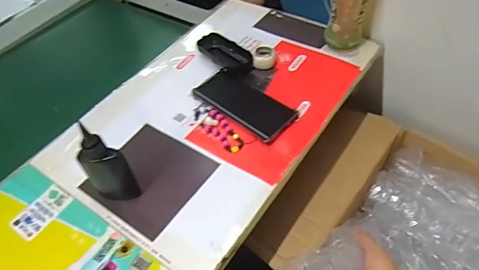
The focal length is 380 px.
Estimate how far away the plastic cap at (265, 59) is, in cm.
66.0
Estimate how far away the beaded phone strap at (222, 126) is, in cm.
57.5
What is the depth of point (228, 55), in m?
0.661
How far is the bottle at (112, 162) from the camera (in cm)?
47.0
